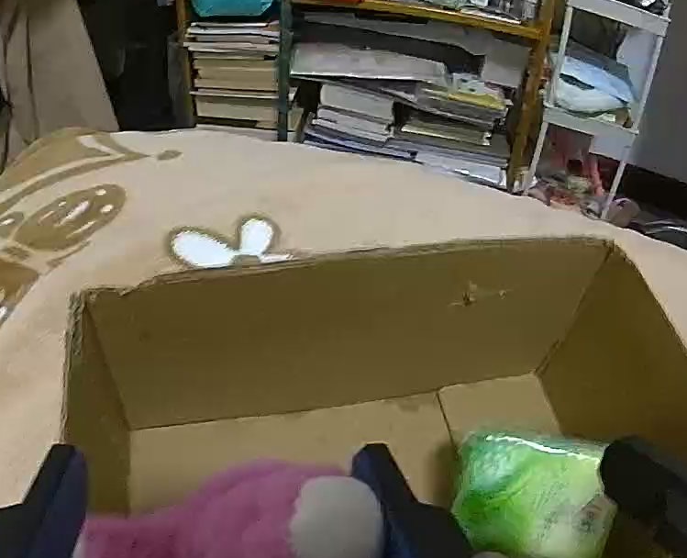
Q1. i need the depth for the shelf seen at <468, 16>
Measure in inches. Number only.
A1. 36.6

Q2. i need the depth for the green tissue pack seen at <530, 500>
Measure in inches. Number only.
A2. 8.8

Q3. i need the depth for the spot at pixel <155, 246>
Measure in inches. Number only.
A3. 15.3

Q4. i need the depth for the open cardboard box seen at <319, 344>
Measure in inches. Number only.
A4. 9.9

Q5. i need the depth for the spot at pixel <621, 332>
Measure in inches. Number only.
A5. 10.0

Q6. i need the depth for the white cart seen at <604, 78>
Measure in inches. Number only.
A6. 38.3

